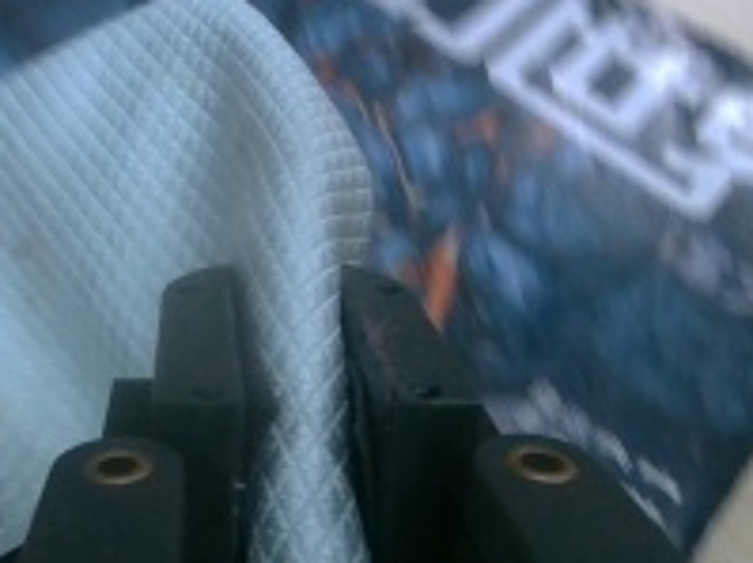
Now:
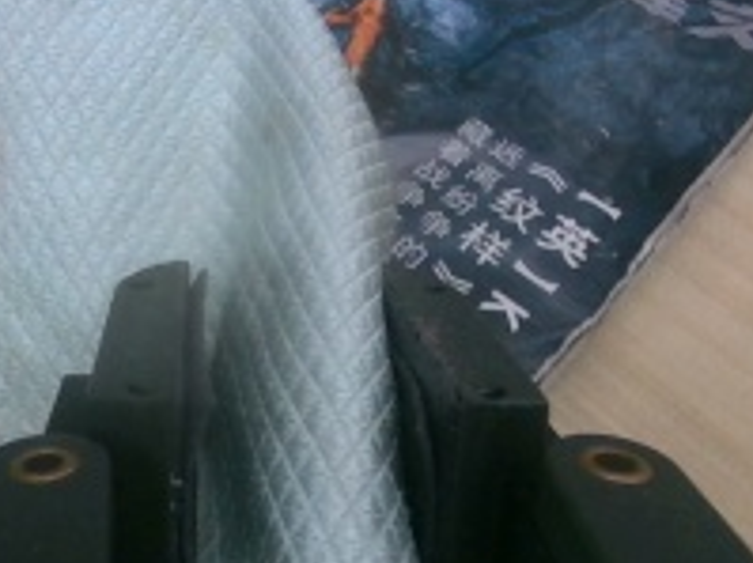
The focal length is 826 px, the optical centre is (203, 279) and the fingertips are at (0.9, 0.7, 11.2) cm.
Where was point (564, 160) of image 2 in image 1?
[626, 431]
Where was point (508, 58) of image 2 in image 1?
[571, 326]
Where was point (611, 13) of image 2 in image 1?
[655, 283]
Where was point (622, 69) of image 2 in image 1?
[670, 341]
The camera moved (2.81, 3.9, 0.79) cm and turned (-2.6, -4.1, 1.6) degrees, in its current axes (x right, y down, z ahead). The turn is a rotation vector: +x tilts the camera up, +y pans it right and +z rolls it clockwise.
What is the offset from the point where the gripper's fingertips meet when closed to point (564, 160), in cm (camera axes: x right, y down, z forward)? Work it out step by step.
In image 1: (626, 431)
Lens distortion: small
Without the rotation = (626, 431) rotated by (2.6, 4.1, -1.6) degrees = (704, 385)
Disparity in y = 385 - 160 = 225 px
Pixels from centre = 385 - 279 = 106 px
Depth = (focal length * move down - pixels from centre * move ahead) / disparity = (826 * 3.9 - 106 * 0.79) / 225 = (3221.4 - 83.74) / 225 = 3137.66 / 225 = 13.9 cm
Right of the camera = (x - centre x) * depth / focal length = (564 - 203) * 13.9 / 826 = 6.1 cm
Down from the camera = (y - centre y) * depth / focal length = (160 - 279) * 13.9 / 826 = -2.0 cm
Offset = (right, down, depth) - fingertips = (6.1, -2.0, 13.9) - (0.9, 0.7, 11.2) = (5.2, -2.7, 2.7) cm
Would the fingertips close on that exact spot? no
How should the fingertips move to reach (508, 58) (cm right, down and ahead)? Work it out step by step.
In image 1: (571, 326)
Lens distortion: small
Without the rotation = (571, 326) rotated by (2.6, 4.1, -1.6) degrees = (644, 278)
Disparity in y = 278 - 58 = 220 px
Pixels from centre = 278 - 279 = -1 px
Depth = (focal length * move down - pixels from centre * move ahead) / disparity = (826 * 3.9 - (-1) * 0.79) / 220 = (3221.4 - (-0.79)) / 220 = 3222.19 / 220 = 14.6 cm
Right of the camera = (x - centre x) * depth / focal length = (508 - 203) * 14.6 / 826 = 5.4 cm
Down from the camera = (y - centre y) * depth / focal length = (58 - 279) * 14.6 / 826 = -3.9 cm
Offset = (right, down, depth) - fingertips = (5.4, -3.9, 14.6) - (0.9, 0.7, 11.2) = (4.5, -4.6, 3.4) cm
Would the fingertips close on that exact spot? no
